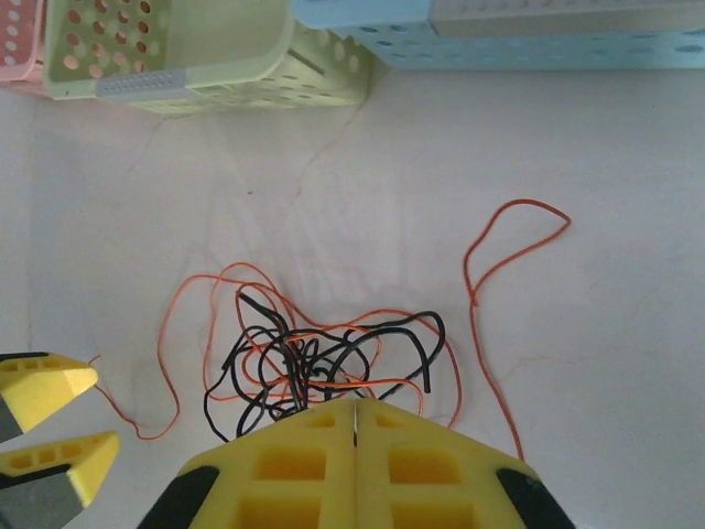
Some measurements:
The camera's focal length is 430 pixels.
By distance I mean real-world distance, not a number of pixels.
Input: How far from the spot at pixel (356, 283) is the spot at pixel (507, 263)?
Output: 8.5 cm
Input: Tell me how far into the scene the spot at pixel (507, 263) sits, measured from the camera.
Output: 21.0 cm
Input: Which lies at a shorter distance from the camera: the spot at pixel (57, 168) or the spot at pixel (252, 371)?
Output: the spot at pixel (252, 371)
Input: Where along the depth axis is the spot at pixel (594, 93), counting from the camera?
Output: 19.2 cm
Input: How far does the camera sit from the spot at pixel (206, 101)?
Output: 28.2 cm
